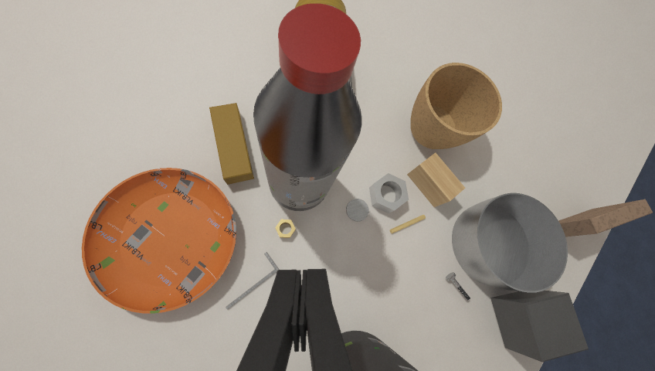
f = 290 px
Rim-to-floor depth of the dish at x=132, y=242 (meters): 0.02
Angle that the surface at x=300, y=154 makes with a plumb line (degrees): 24
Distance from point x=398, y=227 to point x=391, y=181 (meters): 0.05
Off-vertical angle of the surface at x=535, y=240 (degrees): 4
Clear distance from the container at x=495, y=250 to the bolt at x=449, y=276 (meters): 0.01
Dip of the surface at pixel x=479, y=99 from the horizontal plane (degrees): 84
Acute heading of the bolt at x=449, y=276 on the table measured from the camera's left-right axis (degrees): 53
